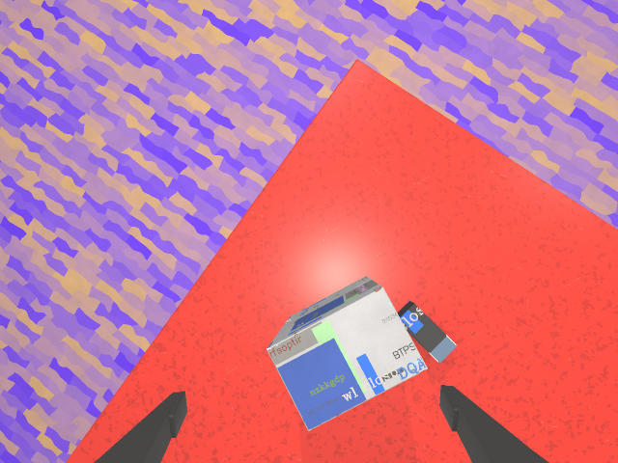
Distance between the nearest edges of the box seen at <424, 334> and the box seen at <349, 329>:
0.4 cm
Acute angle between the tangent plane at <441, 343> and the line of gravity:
90°
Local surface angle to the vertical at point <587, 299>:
90°
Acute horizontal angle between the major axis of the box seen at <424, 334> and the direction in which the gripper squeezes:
47°
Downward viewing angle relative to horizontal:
85°
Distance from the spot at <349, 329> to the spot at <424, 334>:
14.3 cm
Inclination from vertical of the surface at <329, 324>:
90°
